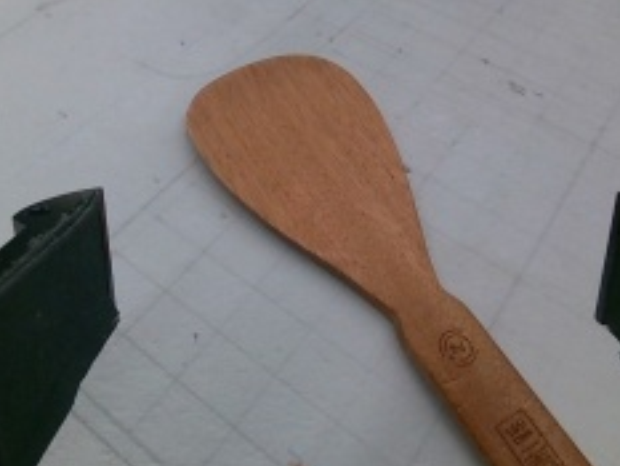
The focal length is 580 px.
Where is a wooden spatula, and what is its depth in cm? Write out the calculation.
Position in the image: (288, 129)
Edge pixels: (233, 72), (566, 432)
Apparent span = √((566 − 233)² + (432 − 72)²) = 490 px
Real span ≈ 18.0 cm
Depth = focal length × real span ÷ apparent span = 580 × 18.0 ÷ 490 = 21.3 cm
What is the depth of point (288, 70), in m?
0.253
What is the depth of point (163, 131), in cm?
24.0
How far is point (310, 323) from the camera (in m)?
0.192
